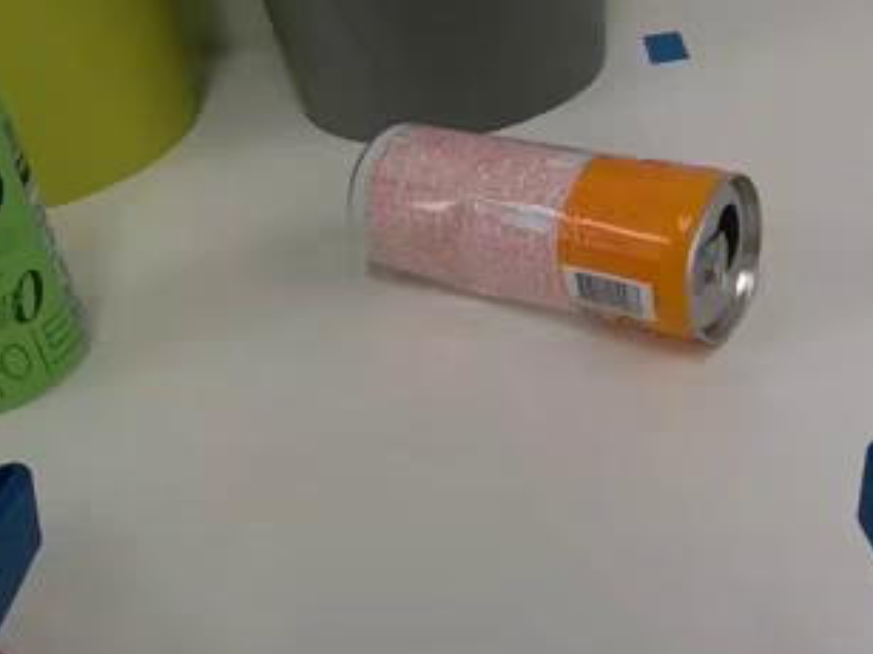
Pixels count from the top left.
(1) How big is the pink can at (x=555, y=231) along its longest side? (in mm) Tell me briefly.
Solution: Approximately 140 millimeters.
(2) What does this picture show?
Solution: An opened pink and orange drink can lies on its side on a white surface, with parts of a yellow-green container, a dark grey container and a green printed object behind and beside it.
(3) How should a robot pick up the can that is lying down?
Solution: Grip it gently around the middle, across its narrow width, so the thin metal isn't crushed.
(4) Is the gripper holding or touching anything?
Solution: No, nothing.
